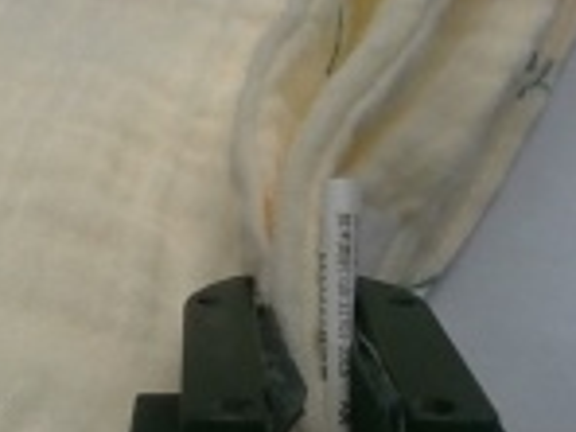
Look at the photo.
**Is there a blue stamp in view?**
Nope

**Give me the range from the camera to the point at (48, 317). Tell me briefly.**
Roughly 13.0 cm from the viewpoint.

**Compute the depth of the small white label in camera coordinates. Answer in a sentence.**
Its depth is about 9.5 cm.

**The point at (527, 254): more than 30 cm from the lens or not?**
Nope

